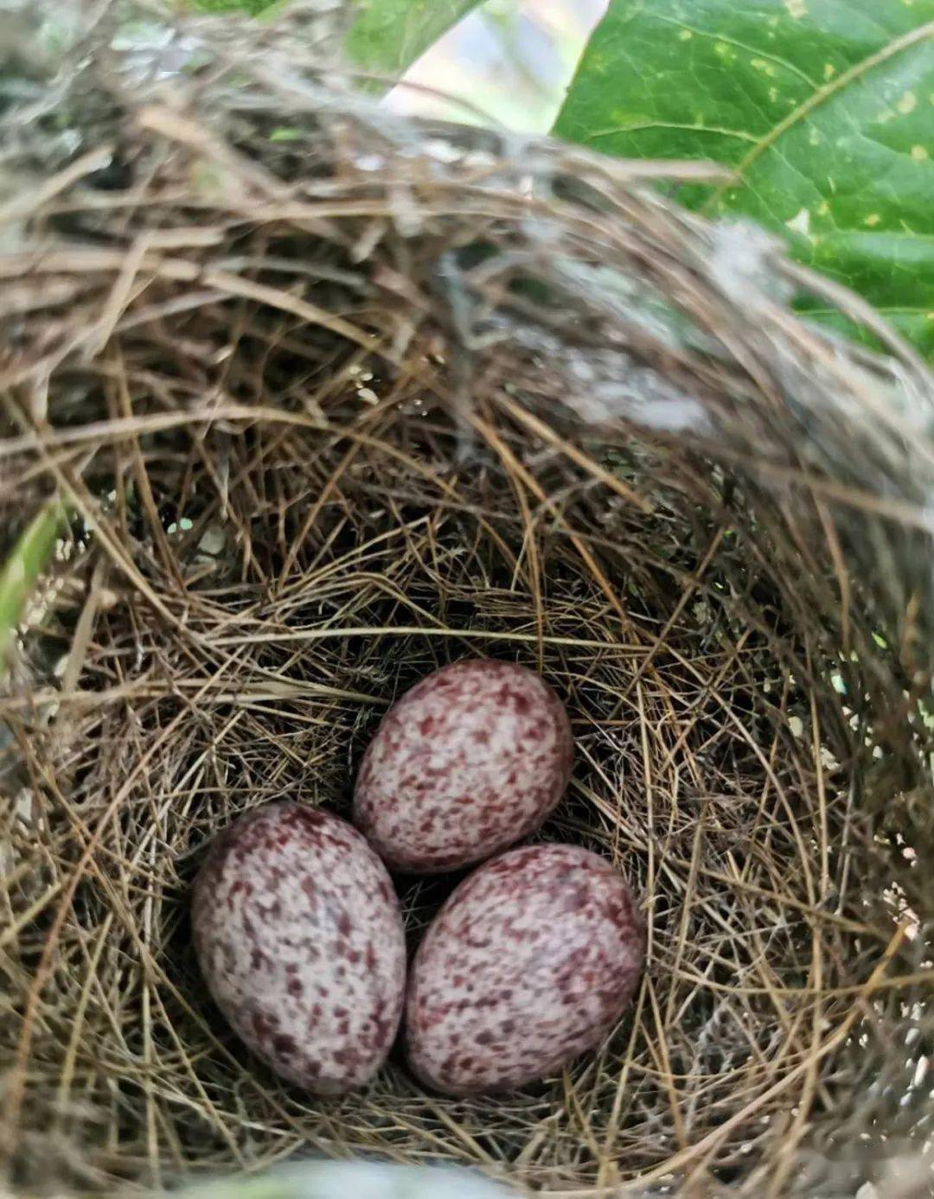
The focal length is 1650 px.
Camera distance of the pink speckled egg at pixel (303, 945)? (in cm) 11.2 centimeters
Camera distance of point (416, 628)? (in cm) 12.7 centimeters
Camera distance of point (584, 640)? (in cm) 12.6 centimeters
